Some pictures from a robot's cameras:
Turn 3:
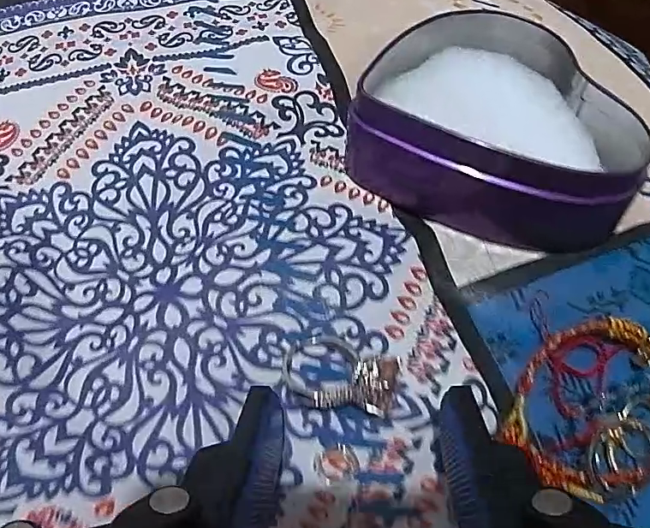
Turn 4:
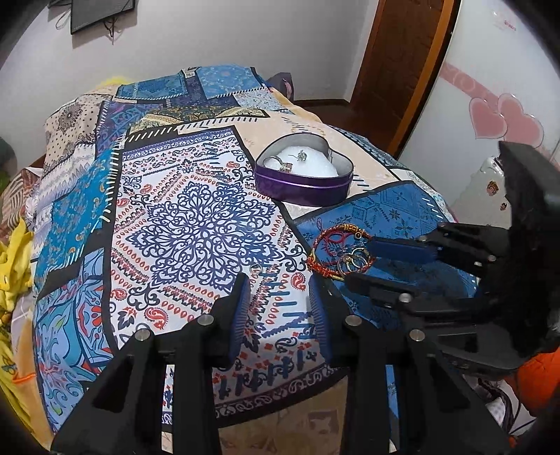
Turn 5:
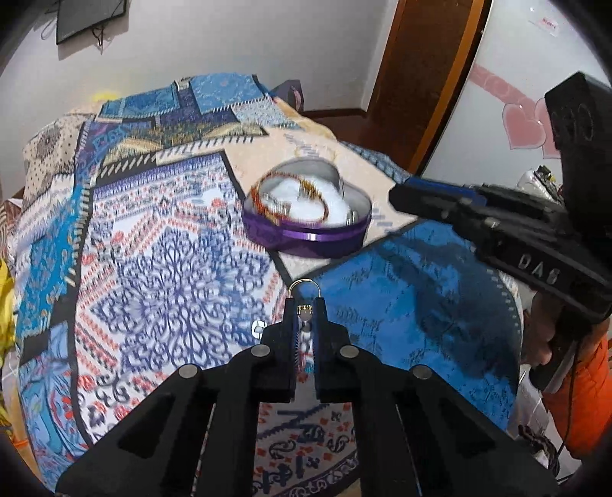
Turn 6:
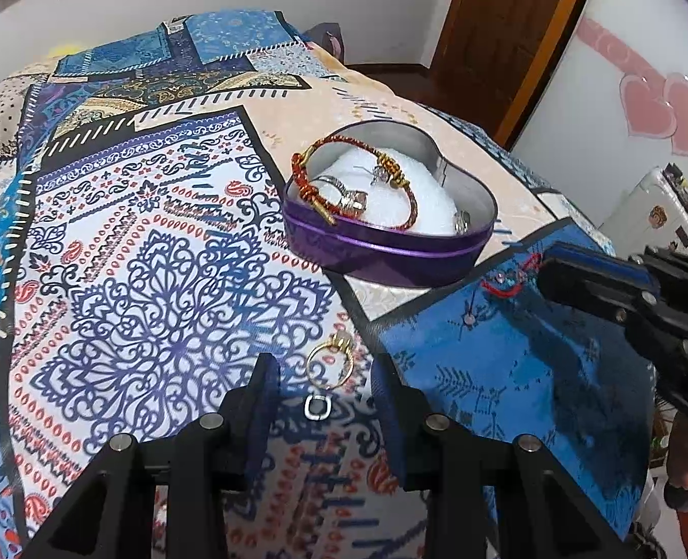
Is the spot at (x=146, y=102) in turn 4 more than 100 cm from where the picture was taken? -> no
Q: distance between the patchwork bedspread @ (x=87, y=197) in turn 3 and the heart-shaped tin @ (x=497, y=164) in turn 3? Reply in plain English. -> Close to 12.7 cm.
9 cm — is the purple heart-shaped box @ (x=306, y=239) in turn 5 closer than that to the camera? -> no
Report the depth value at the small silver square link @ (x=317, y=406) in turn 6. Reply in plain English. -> It's roughly 11.5 cm from the lens.
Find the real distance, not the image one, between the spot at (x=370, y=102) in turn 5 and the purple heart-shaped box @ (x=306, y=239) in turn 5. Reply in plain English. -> Looks like 219.3 cm.
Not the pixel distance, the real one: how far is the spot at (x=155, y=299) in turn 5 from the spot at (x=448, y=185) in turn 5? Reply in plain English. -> ~21.8 cm
